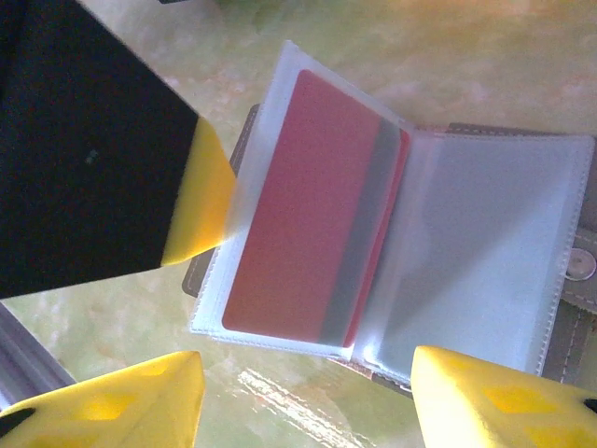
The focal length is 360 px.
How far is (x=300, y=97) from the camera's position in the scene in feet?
0.346

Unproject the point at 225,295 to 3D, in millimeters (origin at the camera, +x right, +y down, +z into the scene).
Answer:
(-21, 19, 98)

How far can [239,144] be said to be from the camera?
19.4 cm

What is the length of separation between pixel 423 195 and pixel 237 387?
116 mm

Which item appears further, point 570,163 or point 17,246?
point 570,163

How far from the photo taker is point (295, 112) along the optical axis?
0.345 feet

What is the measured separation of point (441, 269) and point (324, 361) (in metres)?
0.060

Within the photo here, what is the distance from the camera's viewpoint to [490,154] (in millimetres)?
130

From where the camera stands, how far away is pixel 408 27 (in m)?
0.169

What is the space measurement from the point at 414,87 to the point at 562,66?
0.054m

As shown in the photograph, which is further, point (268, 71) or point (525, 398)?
point (268, 71)

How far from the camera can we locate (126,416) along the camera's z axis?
62 millimetres

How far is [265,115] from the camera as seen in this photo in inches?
3.92

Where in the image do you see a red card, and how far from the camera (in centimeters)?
[298,224], 11.2 centimeters

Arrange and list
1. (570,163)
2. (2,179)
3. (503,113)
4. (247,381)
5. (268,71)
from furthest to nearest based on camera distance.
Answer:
(268,71), (247,381), (503,113), (570,163), (2,179)

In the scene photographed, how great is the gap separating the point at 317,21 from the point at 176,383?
18.9cm

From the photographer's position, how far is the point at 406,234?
0.446 ft

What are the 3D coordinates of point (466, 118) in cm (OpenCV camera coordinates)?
(6.7, -4.3, 14.7)
